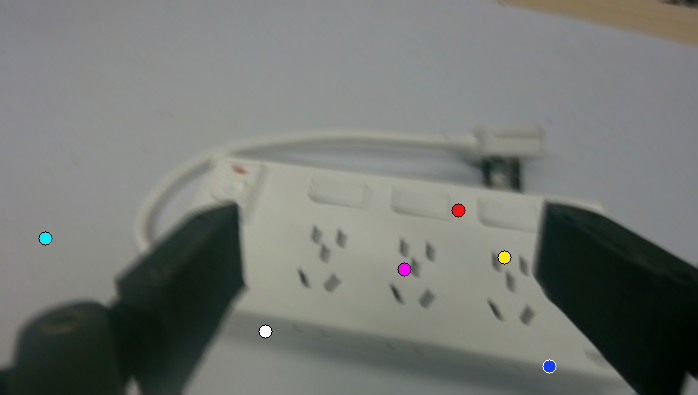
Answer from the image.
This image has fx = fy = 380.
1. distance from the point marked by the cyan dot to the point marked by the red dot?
Approx. 242 mm
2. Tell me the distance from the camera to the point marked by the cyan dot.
Approx. 227 mm
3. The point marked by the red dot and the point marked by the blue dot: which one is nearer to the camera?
The point marked by the blue dot
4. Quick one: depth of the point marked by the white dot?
Approx. 191 mm
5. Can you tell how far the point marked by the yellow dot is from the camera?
Approx. 179 mm
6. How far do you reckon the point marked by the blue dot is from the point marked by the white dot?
Approx. 131 mm
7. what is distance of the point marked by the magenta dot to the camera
Approx. 179 mm
